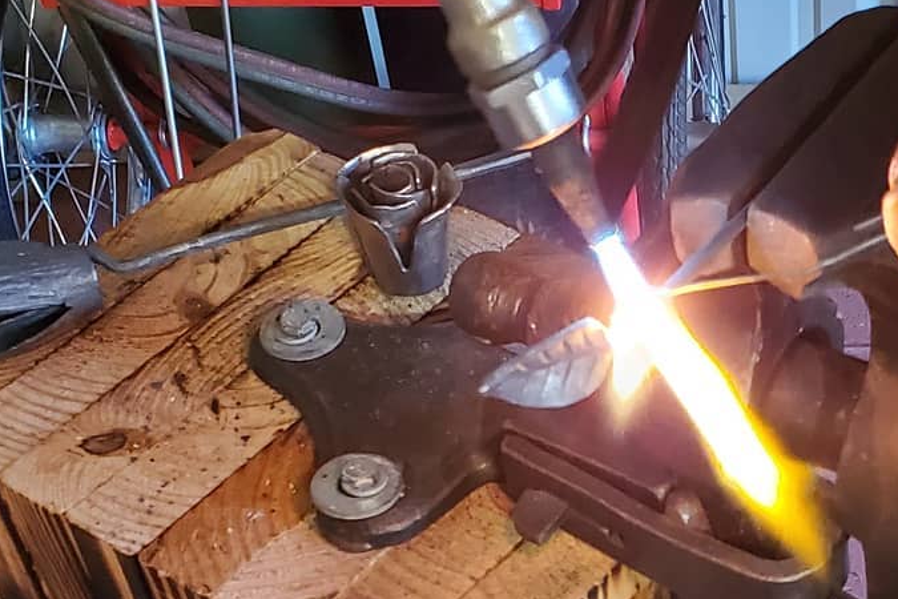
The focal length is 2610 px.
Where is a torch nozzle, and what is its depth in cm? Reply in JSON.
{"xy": [575, 184], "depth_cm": 101.0}
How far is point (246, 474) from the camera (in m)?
1.12
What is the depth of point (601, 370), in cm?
108.0
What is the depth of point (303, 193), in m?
1.25
